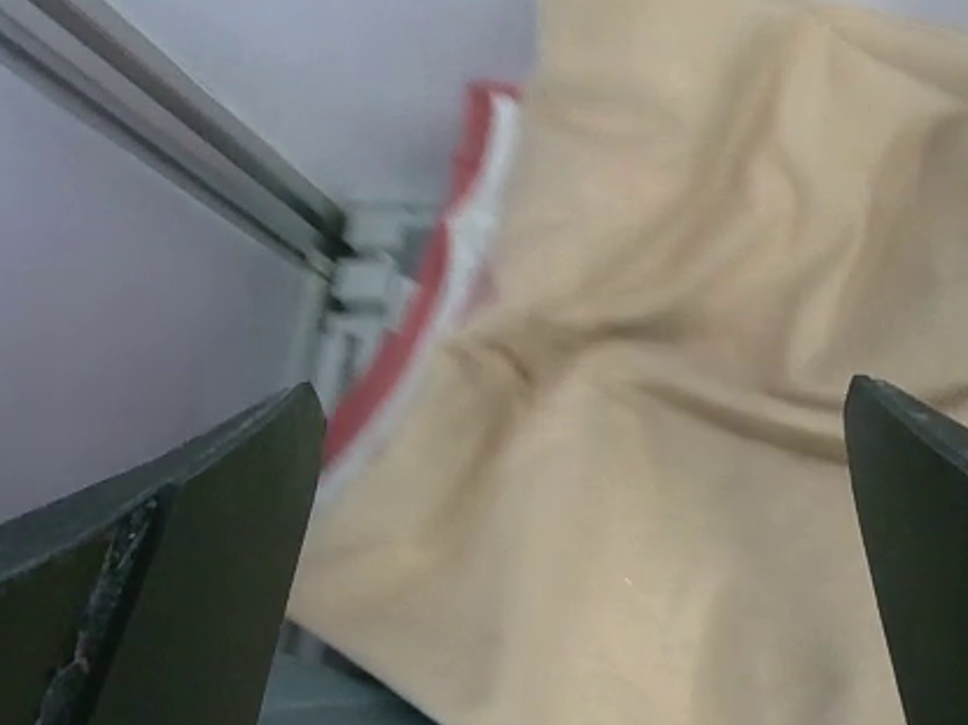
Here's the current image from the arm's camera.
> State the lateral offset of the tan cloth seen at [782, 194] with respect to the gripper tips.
6.0 centimeters to the right
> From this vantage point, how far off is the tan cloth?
27.9 centimeters
